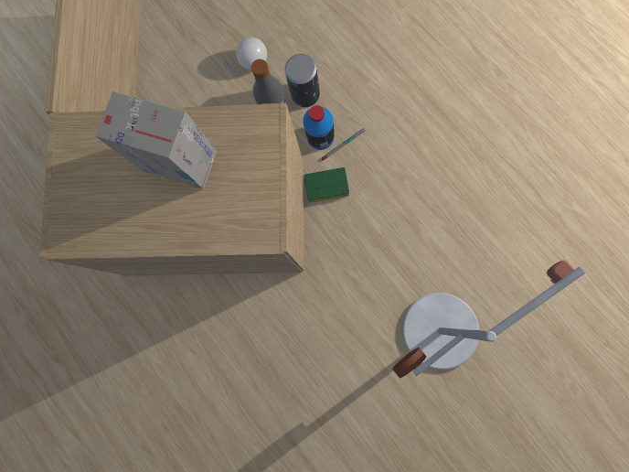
Along the camera's viewing axis, the bottle located at (319, 127) is 1019 millimeters out.
The distance from the camera to the sponge located at (326, 185) comes out to 1081 millimeters.
The distance separating the can located at (303, 80) and the sponge located at (326, 185) is roughly 221 millimeters.
Taking depth into account, the bottle located at (319, 127) and the plug located at (559, 271) are 546 millimeters apart.
The image puts the point at (120, 89) at a depth of 1094 millimeters.
